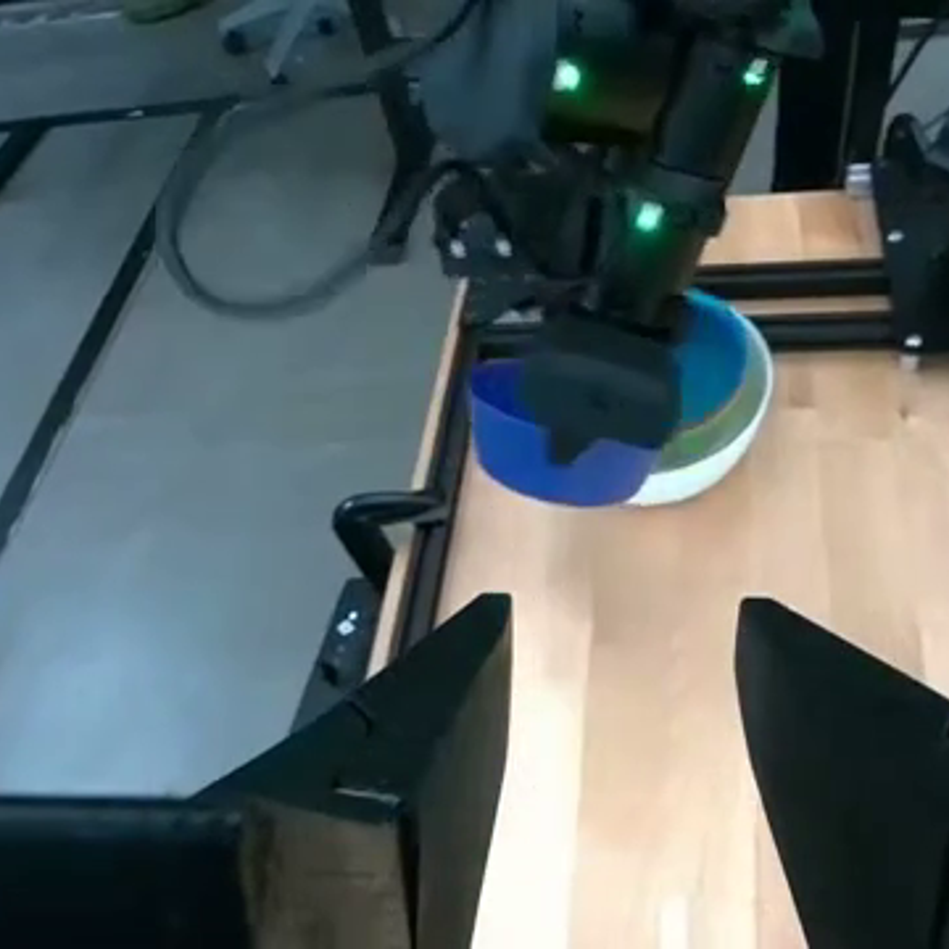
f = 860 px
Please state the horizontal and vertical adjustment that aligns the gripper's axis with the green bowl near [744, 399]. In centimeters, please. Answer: right 11.0 / down 7.3
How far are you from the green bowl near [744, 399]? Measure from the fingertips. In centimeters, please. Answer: 42.7
